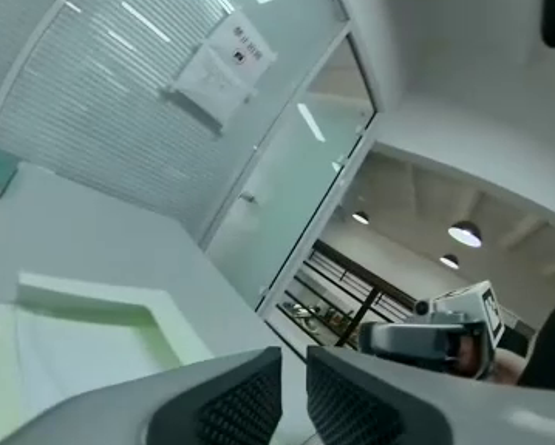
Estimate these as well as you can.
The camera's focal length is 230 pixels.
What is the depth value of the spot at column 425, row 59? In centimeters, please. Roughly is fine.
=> 209
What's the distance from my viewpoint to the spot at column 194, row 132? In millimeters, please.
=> 1046
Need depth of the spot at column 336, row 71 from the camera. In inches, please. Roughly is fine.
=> 63
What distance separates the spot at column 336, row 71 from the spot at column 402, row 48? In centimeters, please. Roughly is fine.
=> 92
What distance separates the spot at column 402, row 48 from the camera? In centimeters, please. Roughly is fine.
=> 177
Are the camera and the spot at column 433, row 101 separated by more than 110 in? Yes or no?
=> no
